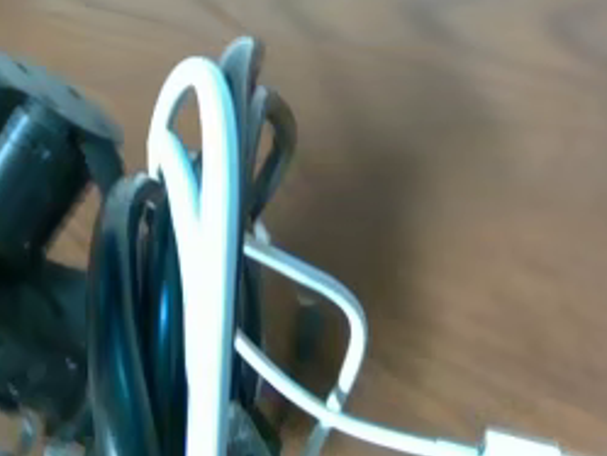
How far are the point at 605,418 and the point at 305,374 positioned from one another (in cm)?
14.9

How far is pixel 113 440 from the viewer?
0.07 metres

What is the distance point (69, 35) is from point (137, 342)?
0.68 meters

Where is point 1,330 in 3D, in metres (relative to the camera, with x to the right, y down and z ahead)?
(-0.112, 0.038, 0.280)

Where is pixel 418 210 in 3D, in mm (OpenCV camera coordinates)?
(63, -10, 475)

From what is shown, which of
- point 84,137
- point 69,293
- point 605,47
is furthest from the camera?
point 605,47

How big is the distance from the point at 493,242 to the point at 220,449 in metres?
0.39

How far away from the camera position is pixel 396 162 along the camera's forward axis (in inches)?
19.55

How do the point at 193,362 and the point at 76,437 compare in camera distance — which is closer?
the point at 193,362

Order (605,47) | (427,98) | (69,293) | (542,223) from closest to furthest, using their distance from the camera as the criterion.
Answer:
(69,293) → (542,223) → (605,47) → (427,98)

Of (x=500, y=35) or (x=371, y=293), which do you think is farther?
(x=500, y=35)

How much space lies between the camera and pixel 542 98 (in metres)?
0.48

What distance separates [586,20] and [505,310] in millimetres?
183

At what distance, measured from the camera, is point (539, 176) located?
1.494 feet

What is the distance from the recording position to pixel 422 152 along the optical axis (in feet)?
1.61

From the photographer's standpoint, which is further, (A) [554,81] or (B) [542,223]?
(A) [554,81]

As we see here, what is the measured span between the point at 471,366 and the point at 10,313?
0.24m

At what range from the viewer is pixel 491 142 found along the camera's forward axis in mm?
477

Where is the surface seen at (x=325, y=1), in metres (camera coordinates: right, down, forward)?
(0.014, -0.165, 0.585)

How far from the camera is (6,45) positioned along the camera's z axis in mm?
737

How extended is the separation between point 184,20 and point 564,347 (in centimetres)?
39.3

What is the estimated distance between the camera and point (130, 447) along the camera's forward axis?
0.07 m

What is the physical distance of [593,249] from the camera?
0.43m
